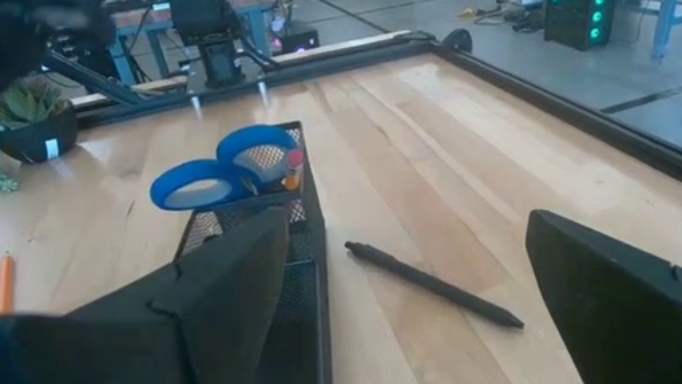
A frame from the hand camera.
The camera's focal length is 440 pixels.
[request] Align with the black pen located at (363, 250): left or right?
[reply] left
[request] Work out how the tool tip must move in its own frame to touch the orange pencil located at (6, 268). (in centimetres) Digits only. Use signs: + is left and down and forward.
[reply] 33.8, 16.8, 22.6
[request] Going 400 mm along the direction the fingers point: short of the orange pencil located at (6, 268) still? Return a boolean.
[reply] False
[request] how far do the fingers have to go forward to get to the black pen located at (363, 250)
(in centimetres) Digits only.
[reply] 20.2
